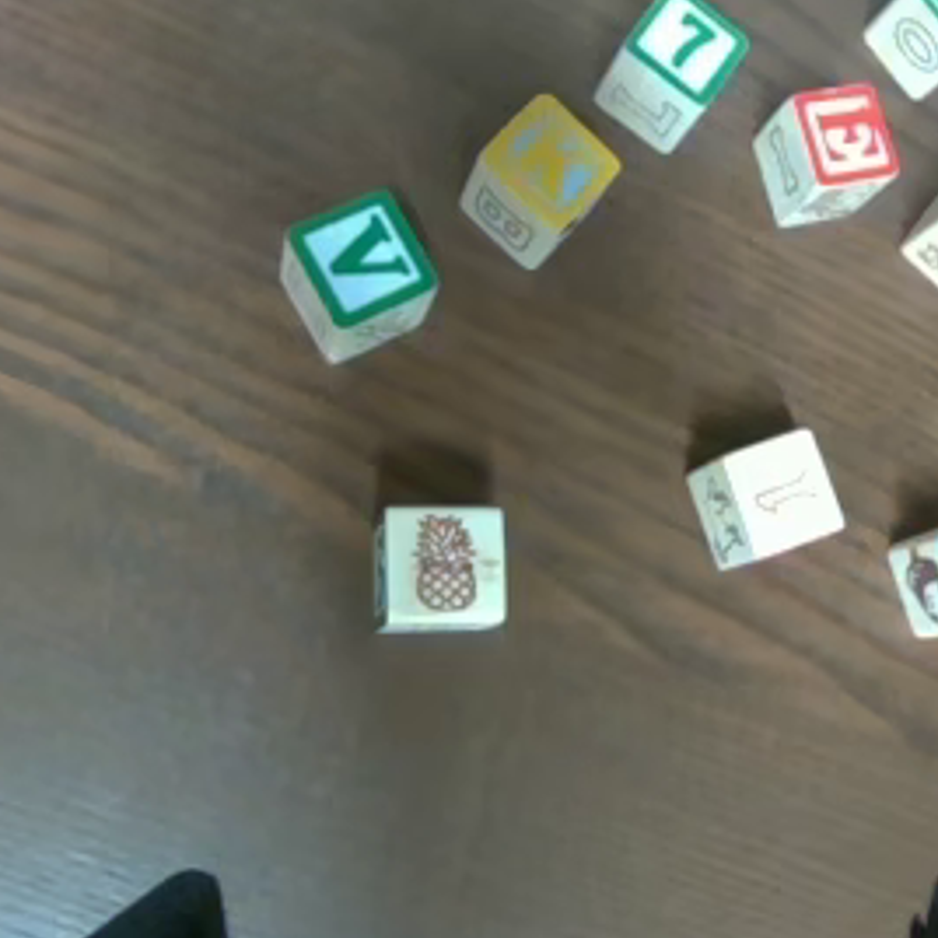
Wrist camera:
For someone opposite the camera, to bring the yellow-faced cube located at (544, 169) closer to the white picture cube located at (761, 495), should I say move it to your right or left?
Left.

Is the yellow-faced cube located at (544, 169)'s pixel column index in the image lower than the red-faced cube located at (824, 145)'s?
Yes.

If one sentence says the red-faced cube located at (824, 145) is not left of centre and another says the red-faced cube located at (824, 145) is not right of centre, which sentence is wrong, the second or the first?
The second.

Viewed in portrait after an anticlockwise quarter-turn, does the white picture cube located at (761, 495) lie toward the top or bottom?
Top.

